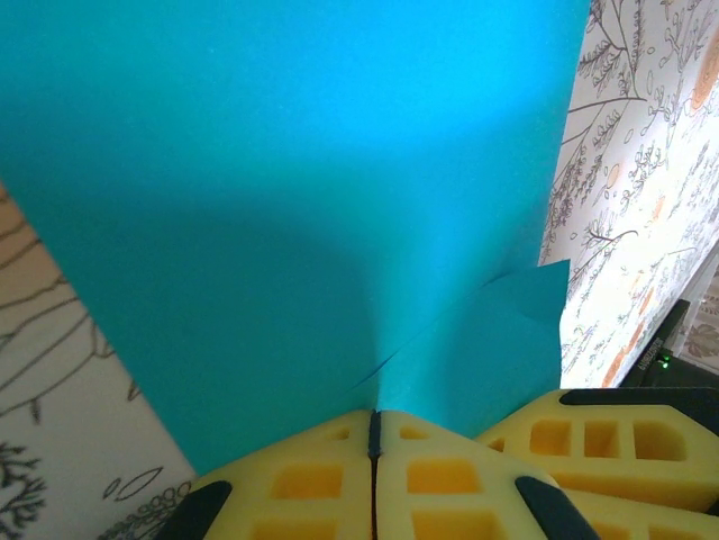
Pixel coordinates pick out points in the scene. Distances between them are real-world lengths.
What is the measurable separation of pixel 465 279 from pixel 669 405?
62 mm

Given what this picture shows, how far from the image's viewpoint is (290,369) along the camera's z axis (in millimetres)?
71

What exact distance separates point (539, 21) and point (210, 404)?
0.09m

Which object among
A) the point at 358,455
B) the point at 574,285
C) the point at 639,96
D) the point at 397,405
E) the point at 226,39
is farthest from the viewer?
the point at 574,285

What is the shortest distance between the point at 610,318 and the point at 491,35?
8.20 inches

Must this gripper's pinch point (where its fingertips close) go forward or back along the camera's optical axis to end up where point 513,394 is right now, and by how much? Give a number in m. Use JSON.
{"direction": "forward", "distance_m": 0.036}

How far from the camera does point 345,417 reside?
0.277 feet

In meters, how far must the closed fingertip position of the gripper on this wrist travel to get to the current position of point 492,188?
0.06

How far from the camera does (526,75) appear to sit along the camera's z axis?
0.09 metres

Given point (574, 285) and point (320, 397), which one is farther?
point (574, 285)

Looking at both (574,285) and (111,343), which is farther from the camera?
(574,285)

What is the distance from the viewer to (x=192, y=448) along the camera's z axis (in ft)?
0.21

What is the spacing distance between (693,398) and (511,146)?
78 mm

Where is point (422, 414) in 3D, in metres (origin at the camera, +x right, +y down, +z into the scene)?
(0.015, 0.036, 0.108)

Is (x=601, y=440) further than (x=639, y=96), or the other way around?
(x=639, y=96)

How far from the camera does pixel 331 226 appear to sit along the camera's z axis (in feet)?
0.22

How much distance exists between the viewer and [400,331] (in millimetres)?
90

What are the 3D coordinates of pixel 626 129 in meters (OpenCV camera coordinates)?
(0.087, -0.047, 0.144)

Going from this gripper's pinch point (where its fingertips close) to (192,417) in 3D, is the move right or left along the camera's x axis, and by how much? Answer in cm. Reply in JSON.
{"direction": "left", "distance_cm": 2.6}

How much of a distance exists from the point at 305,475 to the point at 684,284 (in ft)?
1.59

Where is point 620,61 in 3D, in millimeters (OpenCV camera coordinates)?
(71, -58, 120)

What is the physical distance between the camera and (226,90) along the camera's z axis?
0.05 m

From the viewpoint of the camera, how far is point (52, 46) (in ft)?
0.12

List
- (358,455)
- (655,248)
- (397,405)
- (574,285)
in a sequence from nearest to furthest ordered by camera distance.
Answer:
1. (358,455)
2. (397,405)
3. (574,285)
4. (655,248)

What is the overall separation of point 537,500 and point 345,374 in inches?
1.49

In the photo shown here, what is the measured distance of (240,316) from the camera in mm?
60

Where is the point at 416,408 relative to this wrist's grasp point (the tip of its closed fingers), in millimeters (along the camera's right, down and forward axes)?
(11, -1, 12)
